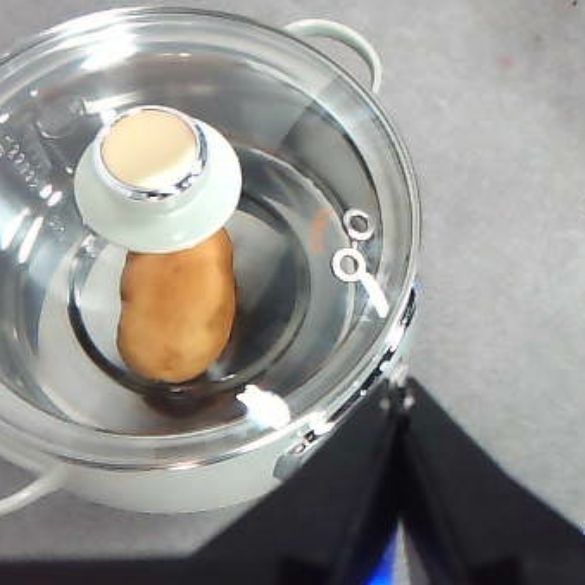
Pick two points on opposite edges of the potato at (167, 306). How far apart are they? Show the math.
True span ≈ 5.6 cm
Edge pixels: (121, 306), (235, 306)
Span in pixels = 235 − 121 = 114 px
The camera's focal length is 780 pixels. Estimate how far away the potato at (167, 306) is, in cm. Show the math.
Depth = focal length × true span / span in pixels = 780 × 5.6 / 114 = 38.3 cm
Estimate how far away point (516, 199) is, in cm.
56.6
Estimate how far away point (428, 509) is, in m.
0.09
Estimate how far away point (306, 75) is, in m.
0.42
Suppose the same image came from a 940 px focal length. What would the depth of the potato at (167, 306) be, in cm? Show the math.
Depth = focal length × true span / span in pixels = 940 × 5.6 / 114 = 46.2 cm
